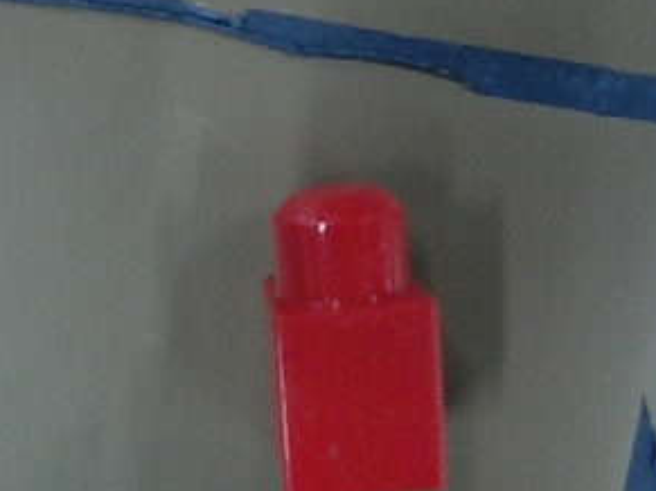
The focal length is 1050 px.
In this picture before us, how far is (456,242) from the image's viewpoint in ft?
0.759

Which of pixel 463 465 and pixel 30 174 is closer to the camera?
pixel 30 174

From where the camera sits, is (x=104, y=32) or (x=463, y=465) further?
(x=463, y=465)

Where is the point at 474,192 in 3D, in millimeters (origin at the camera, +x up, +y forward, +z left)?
(12, 229, -31)

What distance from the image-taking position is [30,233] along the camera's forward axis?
0.217 meters

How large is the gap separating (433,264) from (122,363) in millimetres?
71

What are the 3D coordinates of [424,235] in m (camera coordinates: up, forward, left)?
(0.002, 0.230, -0.021)

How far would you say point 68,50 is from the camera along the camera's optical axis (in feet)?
0.690

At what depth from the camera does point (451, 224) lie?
230 millimetres

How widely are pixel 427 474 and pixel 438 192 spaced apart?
2.32 inches

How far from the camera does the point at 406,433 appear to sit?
0.204m

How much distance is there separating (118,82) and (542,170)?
0.092 metres

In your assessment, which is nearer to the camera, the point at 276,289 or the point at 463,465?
the point at 276,289

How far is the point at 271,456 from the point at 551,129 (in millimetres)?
93

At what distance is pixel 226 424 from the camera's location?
9.16 inches

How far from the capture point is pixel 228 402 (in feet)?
0.760

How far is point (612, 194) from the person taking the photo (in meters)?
0.234

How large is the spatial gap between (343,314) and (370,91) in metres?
0.051

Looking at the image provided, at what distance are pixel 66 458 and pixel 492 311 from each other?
0.098 m

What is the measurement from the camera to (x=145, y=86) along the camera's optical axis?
21.4 centimetres

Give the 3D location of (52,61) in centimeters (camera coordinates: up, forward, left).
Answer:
(3.8, 21.0, 5.7)
